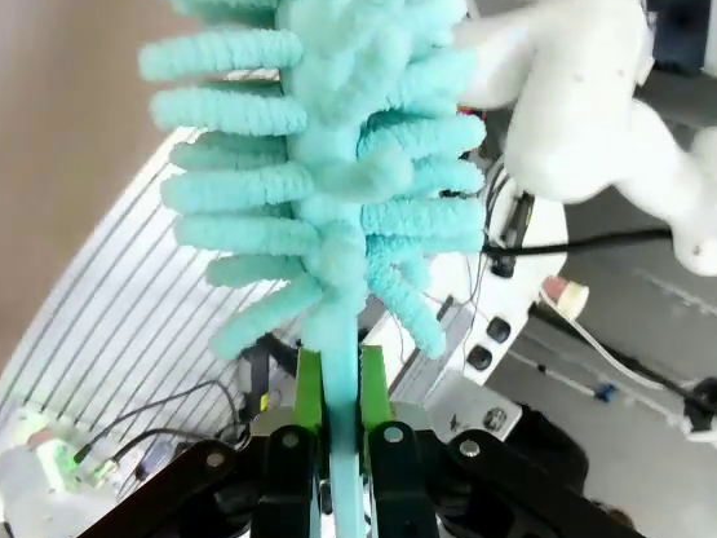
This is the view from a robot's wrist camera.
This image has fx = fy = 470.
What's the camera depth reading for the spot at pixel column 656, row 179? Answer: 50.9 cm.
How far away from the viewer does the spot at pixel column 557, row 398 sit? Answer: 221.8 cm.
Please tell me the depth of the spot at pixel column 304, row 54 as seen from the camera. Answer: 9.0 cm.
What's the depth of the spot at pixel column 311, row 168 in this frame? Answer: 9.8 cm.
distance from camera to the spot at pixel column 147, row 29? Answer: 32.4 cm.
